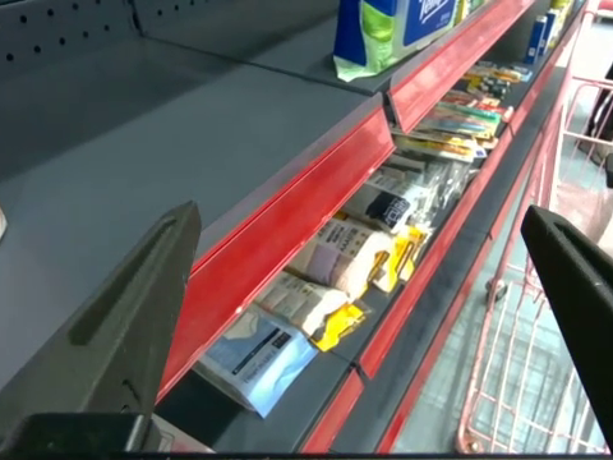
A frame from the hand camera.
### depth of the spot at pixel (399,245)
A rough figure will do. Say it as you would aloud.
twenty-nine inches

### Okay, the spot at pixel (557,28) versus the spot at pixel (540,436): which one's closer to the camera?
the spot at pixel (540,436)

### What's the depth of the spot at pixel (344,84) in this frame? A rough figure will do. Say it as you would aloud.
fourteen inches

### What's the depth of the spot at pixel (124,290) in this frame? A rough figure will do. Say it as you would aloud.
four inches

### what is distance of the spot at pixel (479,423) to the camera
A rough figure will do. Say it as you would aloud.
forty-one inches

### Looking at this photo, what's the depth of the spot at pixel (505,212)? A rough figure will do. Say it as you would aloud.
fifty-eight inches

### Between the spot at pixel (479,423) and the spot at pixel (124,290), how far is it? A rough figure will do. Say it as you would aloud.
forty-five inches

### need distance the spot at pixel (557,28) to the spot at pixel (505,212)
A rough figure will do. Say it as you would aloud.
twenty-six inches

